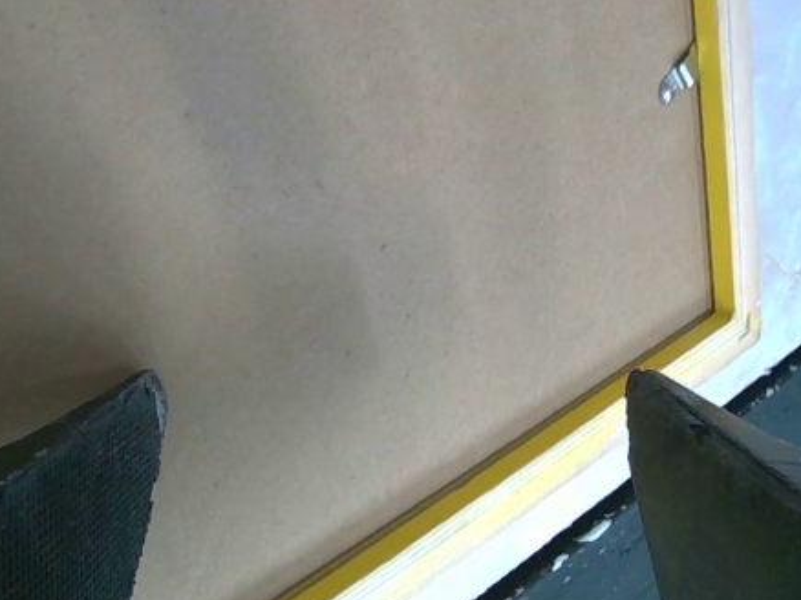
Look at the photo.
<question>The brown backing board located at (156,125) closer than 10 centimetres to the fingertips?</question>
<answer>Yep</answer>
